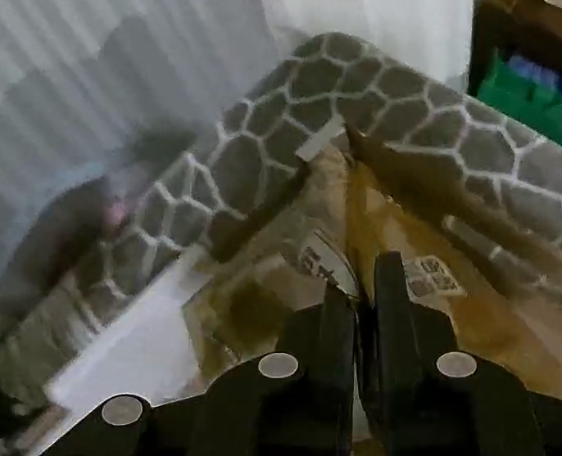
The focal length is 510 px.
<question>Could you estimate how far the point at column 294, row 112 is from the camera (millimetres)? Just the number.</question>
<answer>294</answer>
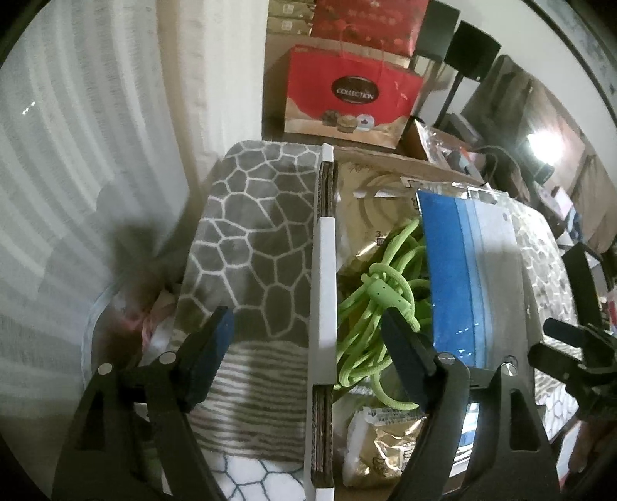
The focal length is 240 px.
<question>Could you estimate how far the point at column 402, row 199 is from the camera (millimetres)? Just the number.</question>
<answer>158</answer>
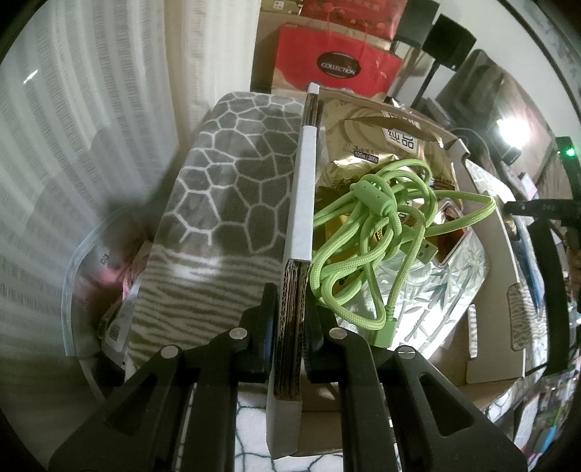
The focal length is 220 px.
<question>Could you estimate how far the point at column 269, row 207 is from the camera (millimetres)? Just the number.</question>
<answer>169</answer>
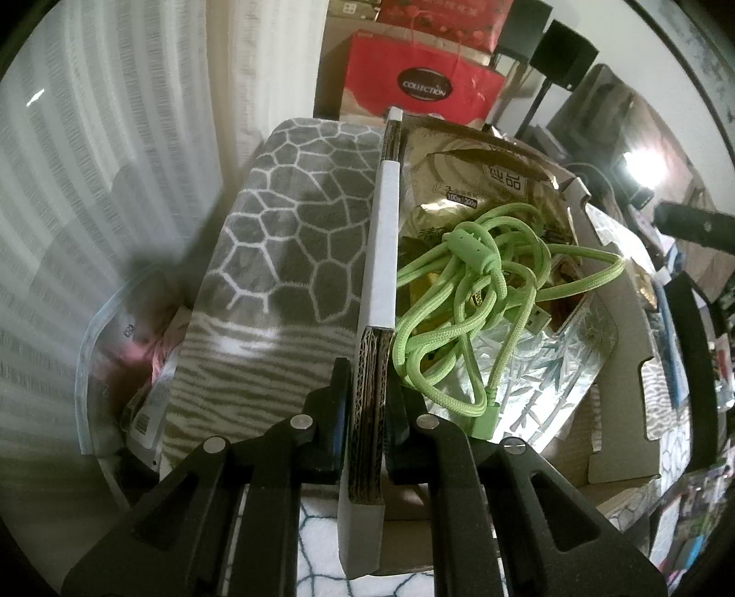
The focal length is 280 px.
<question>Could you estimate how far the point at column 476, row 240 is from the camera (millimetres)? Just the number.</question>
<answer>116</answer>
